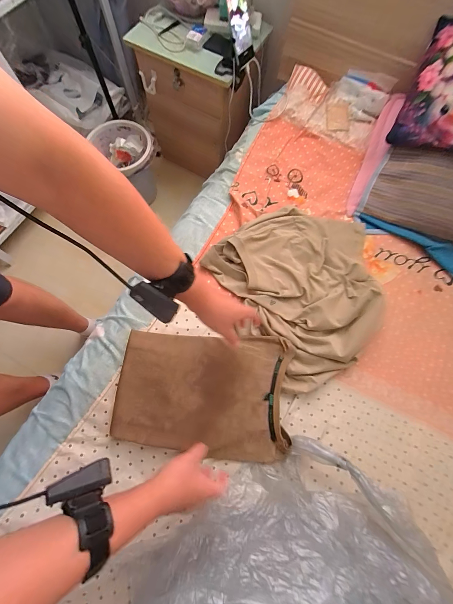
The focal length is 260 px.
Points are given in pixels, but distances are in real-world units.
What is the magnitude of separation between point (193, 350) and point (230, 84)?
89.8 centimetres

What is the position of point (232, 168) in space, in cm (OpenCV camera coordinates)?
(1.9, -40.4, 79.4)

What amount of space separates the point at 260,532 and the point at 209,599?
0.121m

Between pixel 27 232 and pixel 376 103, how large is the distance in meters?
1.378

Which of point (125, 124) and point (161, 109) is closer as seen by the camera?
point (125, 124)

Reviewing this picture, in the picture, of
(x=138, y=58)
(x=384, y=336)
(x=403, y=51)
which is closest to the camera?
(x=384, y=336)

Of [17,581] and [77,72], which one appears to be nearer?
[17,581]

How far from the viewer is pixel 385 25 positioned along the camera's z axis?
0.819 metres

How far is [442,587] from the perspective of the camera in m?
0.406

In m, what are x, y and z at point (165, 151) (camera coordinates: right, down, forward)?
(-0.311, -0.770, 1.343)

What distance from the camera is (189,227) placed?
0.732m

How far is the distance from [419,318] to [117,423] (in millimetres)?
755

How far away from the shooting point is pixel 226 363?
0.596 metres

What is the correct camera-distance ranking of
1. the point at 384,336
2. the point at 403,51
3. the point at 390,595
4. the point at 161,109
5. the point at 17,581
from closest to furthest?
the point at 17,581, the point at 390,595, the point at 384,336, the point at 403,51, the point at 161,109

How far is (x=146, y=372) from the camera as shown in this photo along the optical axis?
0.582 meters

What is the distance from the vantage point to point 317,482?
21.49 inches

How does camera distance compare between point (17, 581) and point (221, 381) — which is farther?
point (221, 381)

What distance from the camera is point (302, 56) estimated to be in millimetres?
957

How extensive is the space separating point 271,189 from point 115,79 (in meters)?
1.110

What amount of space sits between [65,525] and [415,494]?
0.632 meters

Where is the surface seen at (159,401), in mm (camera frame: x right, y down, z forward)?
(-145, 215, 571)

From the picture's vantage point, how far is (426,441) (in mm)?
570

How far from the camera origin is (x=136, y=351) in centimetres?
59.2
